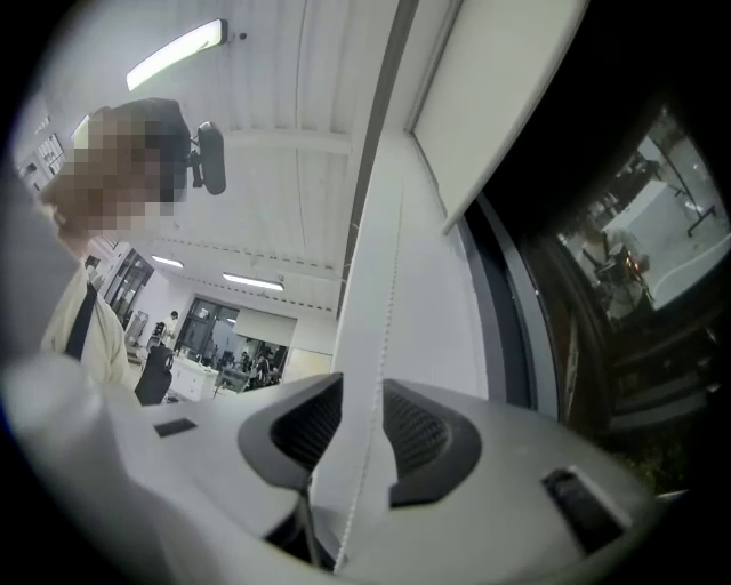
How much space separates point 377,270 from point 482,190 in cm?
36.5

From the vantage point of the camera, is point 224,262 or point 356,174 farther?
point 224,262

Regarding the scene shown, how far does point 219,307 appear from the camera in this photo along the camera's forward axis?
11.961ft

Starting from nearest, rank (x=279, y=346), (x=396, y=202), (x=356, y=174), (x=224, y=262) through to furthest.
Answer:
(x=396, y=202)
(x=356, y=174)
(x=224, y=262)
(x=279, y=346)

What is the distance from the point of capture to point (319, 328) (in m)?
3.644

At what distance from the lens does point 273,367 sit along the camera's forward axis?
10.379ft

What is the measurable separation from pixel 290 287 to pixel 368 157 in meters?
2.792

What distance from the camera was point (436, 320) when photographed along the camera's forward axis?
0.232m

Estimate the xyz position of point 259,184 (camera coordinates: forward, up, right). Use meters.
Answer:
(1.400, 1.057, -1.067)

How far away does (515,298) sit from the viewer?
245 millimetres

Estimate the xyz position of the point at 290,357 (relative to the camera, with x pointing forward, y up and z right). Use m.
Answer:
(3.231, -1.358, -1.558)

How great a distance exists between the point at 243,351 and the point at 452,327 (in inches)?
170.81

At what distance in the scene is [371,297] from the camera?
0.228 m

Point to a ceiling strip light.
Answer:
[177, 51]

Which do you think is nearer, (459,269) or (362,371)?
(362,371)

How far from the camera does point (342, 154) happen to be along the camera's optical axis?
1.149 m

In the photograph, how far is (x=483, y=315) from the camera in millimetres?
249

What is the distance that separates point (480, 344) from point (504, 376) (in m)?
0.059
